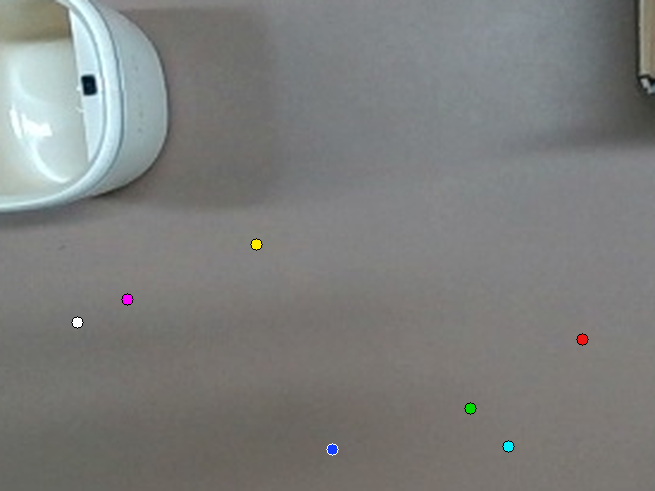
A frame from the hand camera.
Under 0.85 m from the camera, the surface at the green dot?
Yes.
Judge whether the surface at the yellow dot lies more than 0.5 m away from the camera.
Yes.
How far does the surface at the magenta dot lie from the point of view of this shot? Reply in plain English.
About 0.677 m from the camera.
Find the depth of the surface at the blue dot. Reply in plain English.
Depth: 0.675 m.
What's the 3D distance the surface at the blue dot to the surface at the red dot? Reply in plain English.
Just about 0.196 m.
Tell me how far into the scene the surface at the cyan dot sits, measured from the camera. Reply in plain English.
Maybe 0.661 m.
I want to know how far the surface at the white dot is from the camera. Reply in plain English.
0.683 m.
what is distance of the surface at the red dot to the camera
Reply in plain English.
0.645 m or so.
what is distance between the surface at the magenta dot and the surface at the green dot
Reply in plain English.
roughly 0.259 m
